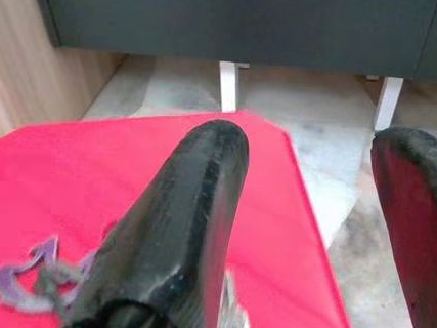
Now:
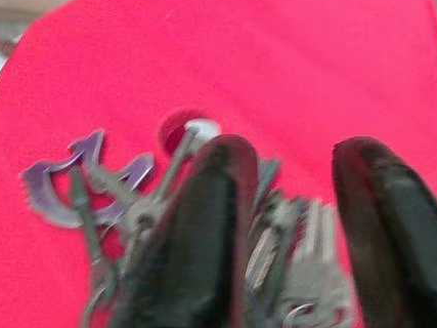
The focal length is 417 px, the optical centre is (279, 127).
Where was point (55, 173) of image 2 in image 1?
[20, 273]
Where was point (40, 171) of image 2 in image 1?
[6, 272]
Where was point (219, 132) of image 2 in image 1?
hidden
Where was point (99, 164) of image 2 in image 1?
[56, 262]
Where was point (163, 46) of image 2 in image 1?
[98, 170]
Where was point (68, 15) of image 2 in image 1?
[9, 147]
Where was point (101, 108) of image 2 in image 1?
[52, 219]
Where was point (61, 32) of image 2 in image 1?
[5, 161]
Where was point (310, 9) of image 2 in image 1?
hidden
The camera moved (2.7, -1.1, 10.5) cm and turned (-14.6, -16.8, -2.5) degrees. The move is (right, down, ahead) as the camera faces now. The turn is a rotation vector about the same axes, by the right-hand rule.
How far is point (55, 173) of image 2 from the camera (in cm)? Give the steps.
In image 1: (20, 273)
Lens distortion: small
With the camera's turn undone = (20, 273) rotated by (14.6, 16.8, 2.5) degrees = (172, 144)
Disparity in x = 172 - 55 = 117 px
Pixels from centre = 172 - 279 = -107 px
Depth = (focal length × move right - pixels from centre × move ahead) / disparity = (417 × 2.7 - (-107) × 10.5) / 117 = (1125.9 - (-1123.5)) / 117 = 2249.4 / 117 = 19.2 cm
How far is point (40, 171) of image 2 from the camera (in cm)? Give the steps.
In image 1: (6, 272)
Lens distortion: small
With the camera's turn undone = (6, 272) rotated by (14.6, 16.8, 2.5) degrees = (162, 142)
Disparity in x = 162 - 40 = 122 px
Pixels from centre = 162 - 279 = -117 px
Depth = (focal length × move right - pixels from centre × move ahead) / disparity = (417 × 2.7 - (-117) × 10.5) / 122 = (1125.9 - (-1228.5)) / 122 = 2354.4 / 122 = 19.3 cm
